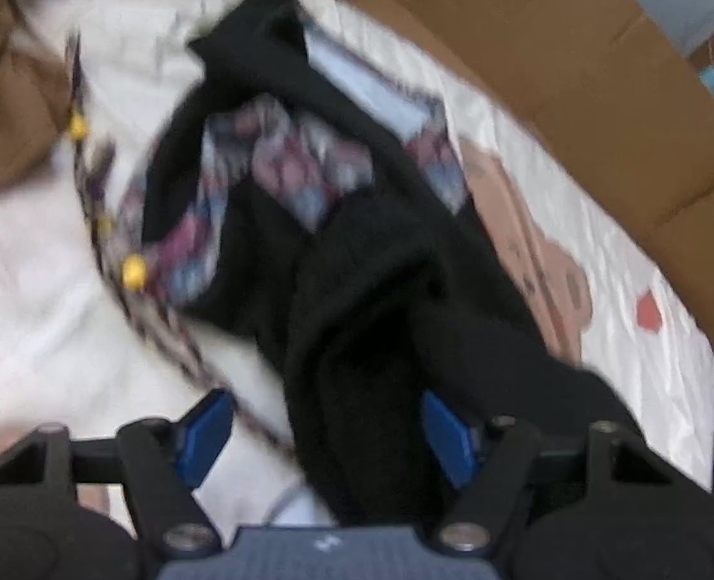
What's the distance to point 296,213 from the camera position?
19.5 centimeters

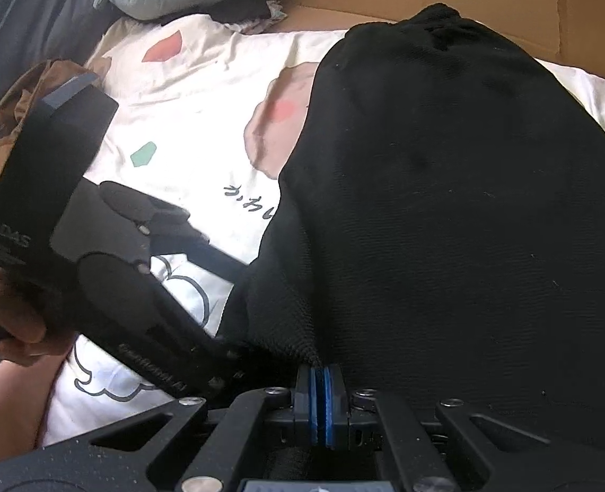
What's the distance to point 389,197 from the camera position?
27.2 centimeters

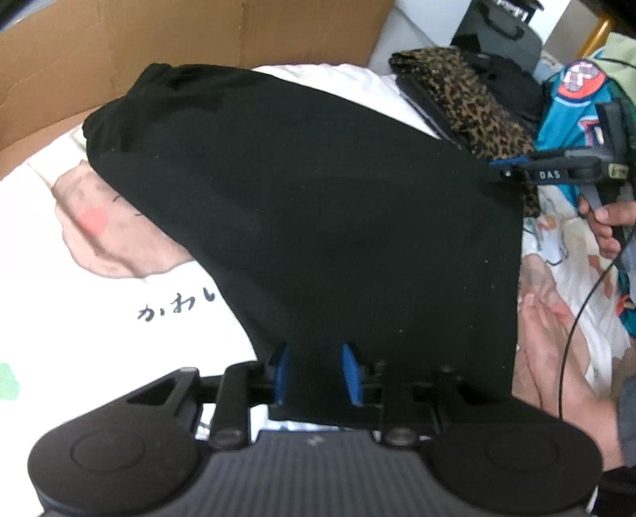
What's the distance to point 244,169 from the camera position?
25.7 centimeters

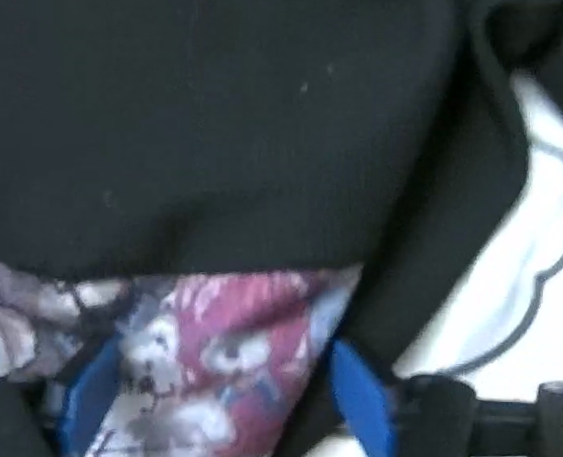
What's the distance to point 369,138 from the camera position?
17.0 centimeters

